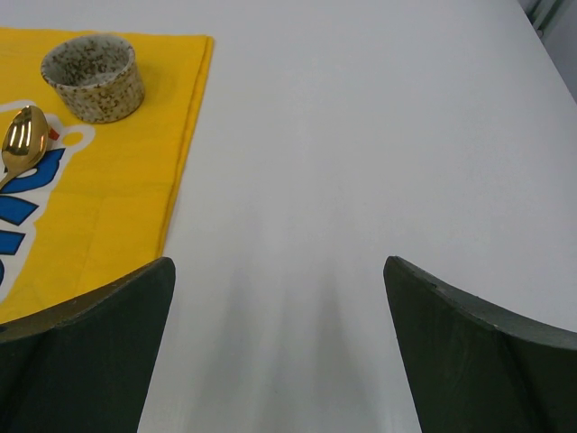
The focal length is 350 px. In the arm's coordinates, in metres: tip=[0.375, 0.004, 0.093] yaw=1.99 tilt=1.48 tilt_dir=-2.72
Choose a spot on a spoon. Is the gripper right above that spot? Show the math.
Spoon: at (24, 144)
Spot straight below the gripper: (279, 325)
Error right in the picture ≈ -0.194 m
Error up in the picture ≈ 0.129 m
Picture right, in the arm's axes = (cos(yaw), sin(yaw)) = (cos(1.99), sin(1.99)) = (-0.407, 0.913)
Picture up, in the arm's axes = (-sin(yaw), cos(yaw)) = (-0.913, -0.407)
Move = error right × picture right + error up × picture up = -0.194 × (-0.407, 0.913) + 0.129 × (-0.913, -0.407) = (-0.039, -0.230) m
Goal = tip + move = (0.375, 0.004) + (-0.039, -0.230) = (0.336, -0.226) m
Distance to move = √((-0.039)² + (-0.230)²) = 0.233 m
Lined up (within 0.02 m)? 0.233 ≥ 0.02, so no
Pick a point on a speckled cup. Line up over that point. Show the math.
Speckled cup: at (91, 69)
Spot straight below the gripper: (279, 325)
Error right in the picture ≈ -0.168 m
Error up in the picture ≈ 0.217 m
Picture right, in the arm's axes = (cos(yaw), sin(yaw)) = (cos(1.99), sin(1.99)) = (-0.407, 0.913)
Picture up, in the arm's axes = (-sin(yaw), cos(yaw)) = (-0.913, -0.407)
Move = error right × picture right + error up × picture up = -0.168 × (-0.407, 0.913) + 0.217 × (-0.913, -0.407) = (-0.130, -0.242) m
Goal = tip + move = (0.375, 0.004) + (-0.130, -0.242) = (0.245, -0.238) m
Distance to move = √((-0.130)² + (-0.242)²) = 0.275 m
Lined up before the move (within 0.02 m)? 0.275 ≥ 0.02, so no
